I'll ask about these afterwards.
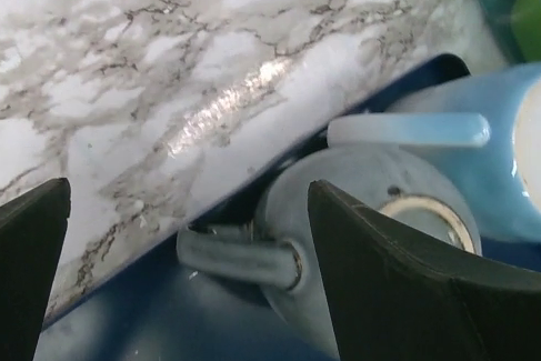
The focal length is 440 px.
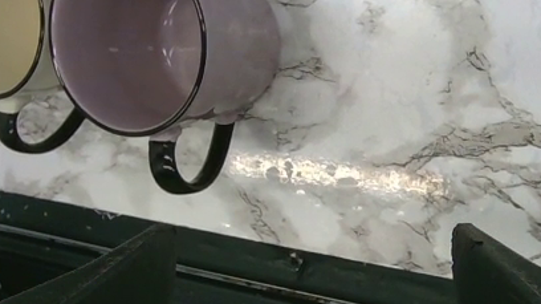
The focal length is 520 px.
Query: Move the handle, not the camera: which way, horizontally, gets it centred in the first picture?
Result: left
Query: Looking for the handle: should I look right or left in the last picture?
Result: left
